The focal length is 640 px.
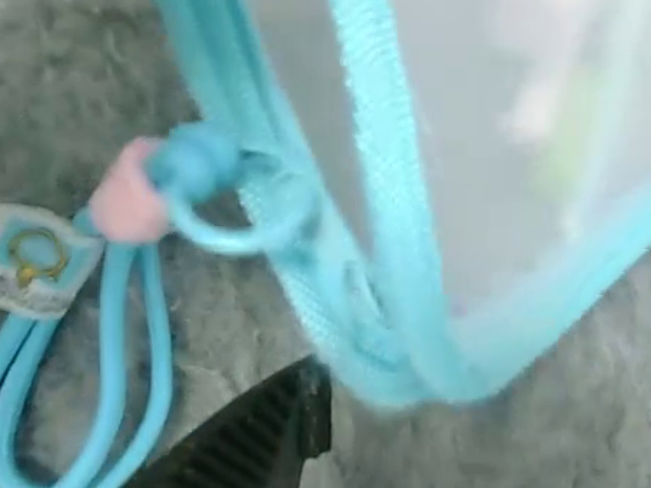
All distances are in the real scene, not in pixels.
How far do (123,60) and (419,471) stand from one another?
5.65 inches

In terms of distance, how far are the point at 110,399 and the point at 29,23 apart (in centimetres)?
9.9

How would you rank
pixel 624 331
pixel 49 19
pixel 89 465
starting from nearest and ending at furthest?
pixel 89 465 → pixel 49 19 → pixel 624 331

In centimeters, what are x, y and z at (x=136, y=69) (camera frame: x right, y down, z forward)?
(-5.1, -4.7, 18.4)

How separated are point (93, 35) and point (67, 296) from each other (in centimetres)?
7.1

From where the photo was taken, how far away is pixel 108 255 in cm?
17.1

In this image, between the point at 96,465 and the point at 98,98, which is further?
the point at 98,98

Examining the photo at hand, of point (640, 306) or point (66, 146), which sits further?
point (640, 306)

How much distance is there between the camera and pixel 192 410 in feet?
0.572

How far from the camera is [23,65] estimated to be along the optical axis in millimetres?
176

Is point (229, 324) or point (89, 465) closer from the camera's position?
point (89, 465)

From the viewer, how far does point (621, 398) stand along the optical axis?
0.214 meters

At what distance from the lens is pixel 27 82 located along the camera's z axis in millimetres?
176

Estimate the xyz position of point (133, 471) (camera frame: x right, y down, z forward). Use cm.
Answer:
(-4.8, 5.7, 16.5)

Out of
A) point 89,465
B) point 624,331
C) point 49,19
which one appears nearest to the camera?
point 89,465

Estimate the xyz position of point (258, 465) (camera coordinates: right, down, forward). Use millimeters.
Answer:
(-11, 35, 102)

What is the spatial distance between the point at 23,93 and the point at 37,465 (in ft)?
0.306

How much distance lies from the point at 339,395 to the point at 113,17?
0.121 metres

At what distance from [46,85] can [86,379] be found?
77mm

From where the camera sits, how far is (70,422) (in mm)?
166

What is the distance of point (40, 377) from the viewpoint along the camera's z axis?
166 mm

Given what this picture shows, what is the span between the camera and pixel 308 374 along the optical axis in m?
0.123

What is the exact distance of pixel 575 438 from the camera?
20.7 cm
